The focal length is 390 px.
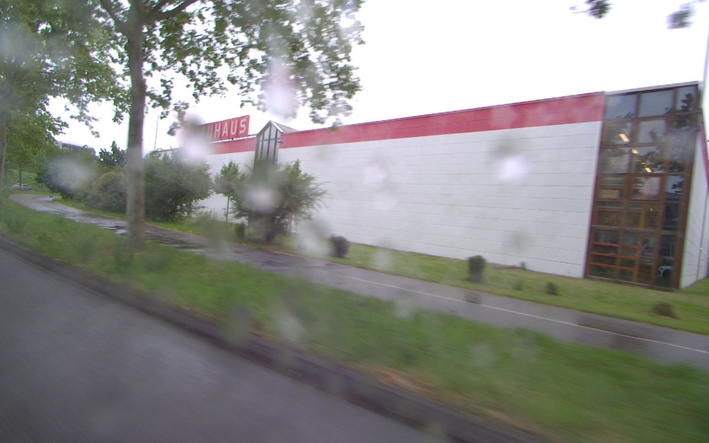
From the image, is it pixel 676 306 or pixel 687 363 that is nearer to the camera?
pixel 687 363

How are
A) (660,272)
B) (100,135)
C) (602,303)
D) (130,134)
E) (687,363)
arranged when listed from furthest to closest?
(100,135), (660,272), (602,303), (130,134), (687,363)

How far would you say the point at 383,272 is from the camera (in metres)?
12.7

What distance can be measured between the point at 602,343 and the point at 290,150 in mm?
32889

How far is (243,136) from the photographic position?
42.4 metres

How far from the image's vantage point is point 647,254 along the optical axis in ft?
60.8

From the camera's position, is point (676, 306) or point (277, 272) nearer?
point (277, 272)

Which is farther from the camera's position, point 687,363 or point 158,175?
point 158,175

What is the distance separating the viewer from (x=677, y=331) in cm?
840

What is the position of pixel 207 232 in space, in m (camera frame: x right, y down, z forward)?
(-7.54, 0.58, 19.89)

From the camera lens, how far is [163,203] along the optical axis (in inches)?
914

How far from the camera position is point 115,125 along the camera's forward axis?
22.2 m

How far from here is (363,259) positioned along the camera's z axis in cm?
1609

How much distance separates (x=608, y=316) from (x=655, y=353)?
9.77 ft

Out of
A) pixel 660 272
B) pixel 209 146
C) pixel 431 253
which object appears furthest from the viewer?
pixel 209 146

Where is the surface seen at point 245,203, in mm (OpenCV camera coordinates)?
(-5269, -846, 18857)

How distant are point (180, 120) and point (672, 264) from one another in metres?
21.0

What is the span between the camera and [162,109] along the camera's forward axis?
567 inches

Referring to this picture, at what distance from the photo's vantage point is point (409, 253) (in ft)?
80.8

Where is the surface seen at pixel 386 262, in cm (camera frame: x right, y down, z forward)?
(132, 163, 1581)

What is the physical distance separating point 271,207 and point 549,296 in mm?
11134

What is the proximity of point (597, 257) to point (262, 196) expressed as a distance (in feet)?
55.9

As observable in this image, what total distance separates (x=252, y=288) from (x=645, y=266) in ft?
68.3
